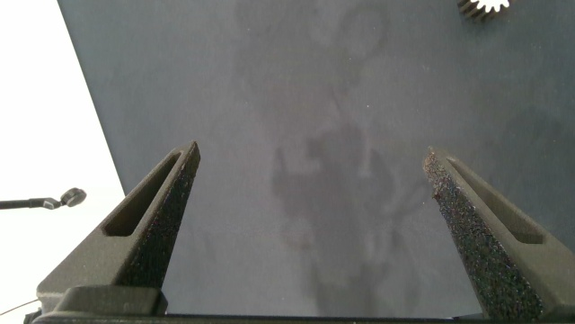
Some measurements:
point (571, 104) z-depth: 28.5 cm
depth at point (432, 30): 29.3 cm
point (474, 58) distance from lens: 29.2 cm
